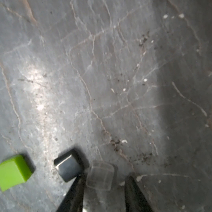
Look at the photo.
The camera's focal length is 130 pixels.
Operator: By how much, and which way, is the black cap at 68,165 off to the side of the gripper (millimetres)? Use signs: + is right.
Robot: -27
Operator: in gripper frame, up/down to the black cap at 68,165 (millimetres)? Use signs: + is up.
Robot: +15
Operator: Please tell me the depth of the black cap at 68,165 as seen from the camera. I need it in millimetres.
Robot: 90
